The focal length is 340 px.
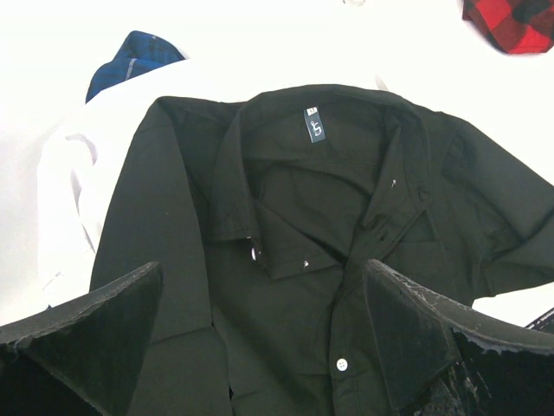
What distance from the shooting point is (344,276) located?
1.138 ft

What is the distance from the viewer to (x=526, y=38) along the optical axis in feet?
1.438

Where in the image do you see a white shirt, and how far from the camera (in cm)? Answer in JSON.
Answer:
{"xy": [61, 199], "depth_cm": 31.7}

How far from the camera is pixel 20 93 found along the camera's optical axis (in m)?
0.402

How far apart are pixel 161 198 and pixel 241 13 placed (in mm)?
292

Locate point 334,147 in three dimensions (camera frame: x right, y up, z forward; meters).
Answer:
(0.056, 0.067, 0.357)

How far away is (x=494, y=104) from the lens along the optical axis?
1.475 ft

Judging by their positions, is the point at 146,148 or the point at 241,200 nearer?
the point at 146,148

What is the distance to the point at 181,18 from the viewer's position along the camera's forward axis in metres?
0.423

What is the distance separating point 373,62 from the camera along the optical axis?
42.2 cm

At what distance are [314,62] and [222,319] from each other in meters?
0.332

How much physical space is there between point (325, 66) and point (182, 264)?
311 millimetres

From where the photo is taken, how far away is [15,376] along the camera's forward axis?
6.5 cm

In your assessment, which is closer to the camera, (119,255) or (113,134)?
(119,255)

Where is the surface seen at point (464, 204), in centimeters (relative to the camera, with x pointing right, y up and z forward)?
(22.5, 0.8, 41.2)

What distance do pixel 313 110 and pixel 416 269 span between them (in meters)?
0.199

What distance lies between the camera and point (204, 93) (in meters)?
0.336

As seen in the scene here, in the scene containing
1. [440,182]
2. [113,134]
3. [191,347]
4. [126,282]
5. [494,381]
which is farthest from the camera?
[440,182]
